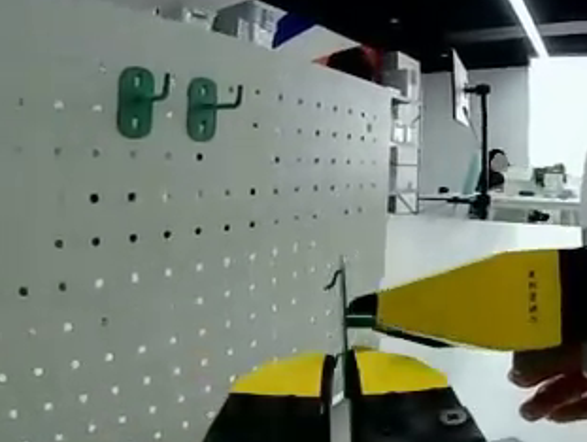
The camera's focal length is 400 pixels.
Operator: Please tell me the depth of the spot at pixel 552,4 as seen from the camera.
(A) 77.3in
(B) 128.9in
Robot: (B) 128.9in
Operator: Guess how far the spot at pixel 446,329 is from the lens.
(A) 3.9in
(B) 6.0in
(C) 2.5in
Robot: (A) 3.9in
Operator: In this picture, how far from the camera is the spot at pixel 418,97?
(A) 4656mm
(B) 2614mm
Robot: (A) 4656mm
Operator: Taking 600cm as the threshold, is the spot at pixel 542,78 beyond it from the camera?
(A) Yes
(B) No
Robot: (B) No
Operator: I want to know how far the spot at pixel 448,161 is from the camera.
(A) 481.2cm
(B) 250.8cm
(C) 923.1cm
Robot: (A) 481.2cm
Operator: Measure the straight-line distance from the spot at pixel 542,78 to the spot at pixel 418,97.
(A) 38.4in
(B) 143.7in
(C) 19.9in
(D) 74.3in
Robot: (D) 74.3in
